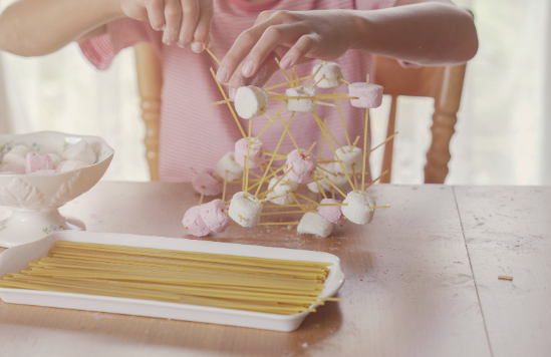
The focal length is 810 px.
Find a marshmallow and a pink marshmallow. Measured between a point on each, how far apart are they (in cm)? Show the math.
Marshmallow: at (245, 210), depth ≈ 66.1 cm
Pink marshmallow: at (365, 95), depth ≈ 64.6 cm
Offset across the image ≈ 13.4 cm
Depth offset = 66.1 - 64.6 = 1.5 cm
Distance = sqrt(offset across the image^2 + depth offset^2) = sqrt(13.4^2 + 1.5^2) = 13.5 cm
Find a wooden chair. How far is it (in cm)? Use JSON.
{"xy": [384, 76], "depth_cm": 106.9}
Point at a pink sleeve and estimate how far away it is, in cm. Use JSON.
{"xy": [118, 41], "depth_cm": 95.4}
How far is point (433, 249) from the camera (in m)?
0.679
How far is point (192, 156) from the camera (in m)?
1.012
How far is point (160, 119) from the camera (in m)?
1.054
